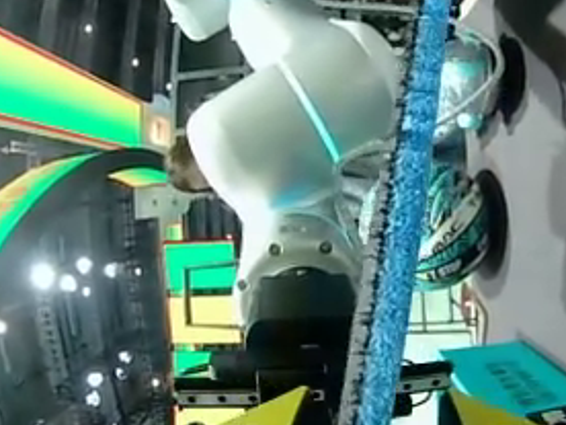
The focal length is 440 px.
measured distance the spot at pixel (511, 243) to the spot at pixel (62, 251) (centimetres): 575
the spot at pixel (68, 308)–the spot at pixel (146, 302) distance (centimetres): 168
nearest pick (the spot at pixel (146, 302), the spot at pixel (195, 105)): spot at pixel (195, 105)
